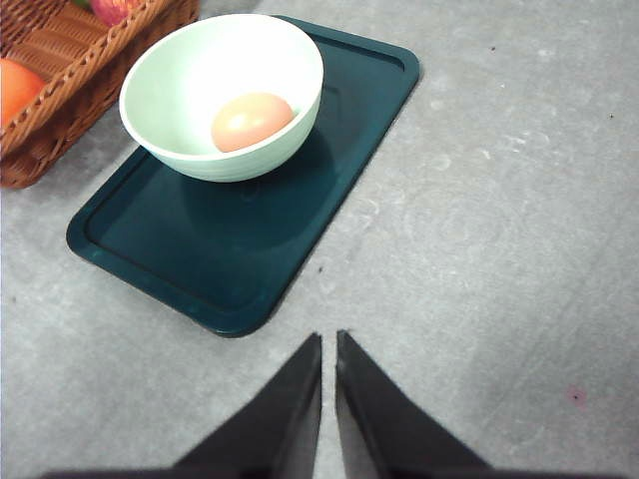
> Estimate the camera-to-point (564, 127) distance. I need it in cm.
Roughly 32.7cm
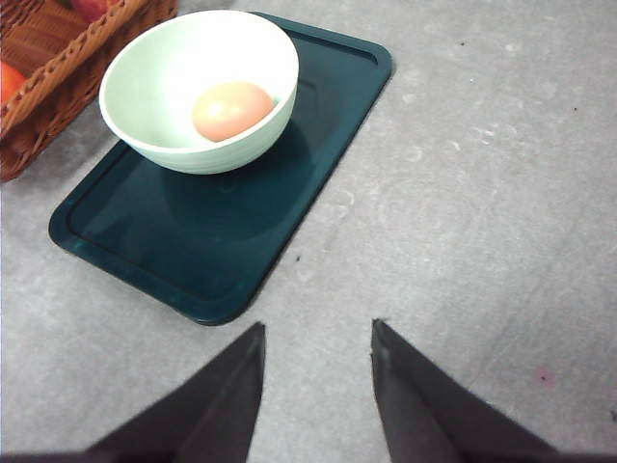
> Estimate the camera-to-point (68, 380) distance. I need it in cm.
Roughly 26.2cm
